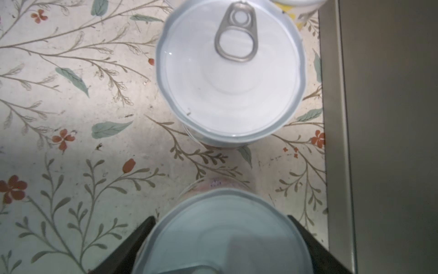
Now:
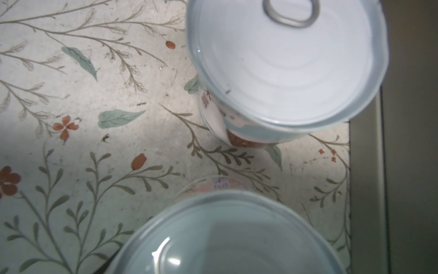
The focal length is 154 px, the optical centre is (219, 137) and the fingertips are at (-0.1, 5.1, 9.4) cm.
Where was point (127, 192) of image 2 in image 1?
[120, 192]
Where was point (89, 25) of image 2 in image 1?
[78, 46]
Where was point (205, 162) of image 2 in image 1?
[186, 163]
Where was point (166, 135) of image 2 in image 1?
[152, 141]
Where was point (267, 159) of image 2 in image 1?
[239, 158]
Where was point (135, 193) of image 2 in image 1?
[127, 193]
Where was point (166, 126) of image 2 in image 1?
[151, 134]
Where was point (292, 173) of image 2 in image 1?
[261, 169]
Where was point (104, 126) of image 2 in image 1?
[97, 136]
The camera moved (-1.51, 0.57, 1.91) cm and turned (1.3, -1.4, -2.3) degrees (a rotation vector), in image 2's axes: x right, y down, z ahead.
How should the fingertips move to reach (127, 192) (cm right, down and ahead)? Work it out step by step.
Same point in image 1: (120, 192)
Lens distortion: small
Corrected for the turn = (120, 192) rotated by (-1.3, 1.4, 2.3) degrees = (122, 191)
Disparity in x = 122 - 127 = -5 px, too small to triangulate
Depth by eye ≈ 10.1 cm
Right of the camera ≈ -6.0 cm
Down from the camera ≈ 3.4 cm
Offset = (right, down, depth) - fingertips = (-6.0, 3.4, 10.1) - (-0.1, 5.1, 9.4) = (-5.9, -1.7, 0.7) cm
Between the fingers? no
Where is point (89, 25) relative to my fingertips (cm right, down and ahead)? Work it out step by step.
Same point in image 1: (78, 46)
Lens distortion: small
Corrected for the turn = (78, 46) rotated by (-1.3, 1.4, 2.3) degrees = (90, 47)
Disparity in y = 47 - 25 = 22 px
Pixels from centre = 47 - 137 = -90 px
Depth = (focal length · move down - pixels from centre · move ahead) / disparity = (154 · 0.57 - (-90) · 1.91) / 22 = (87.78 - (-171.9)) / 22 = 259.68 / 22 = 11.8 cm
Right of the camera ≈ -10.0 cm
Down from the camera ≈ -8.1 cm
Offset = (right, down, depth) - fingertips = (-10.0, -8.1, 11.8) - (-0.1, 5.1, 9.4) = (-9.9, -13.2, 2.4) cm
Between the fingers? no
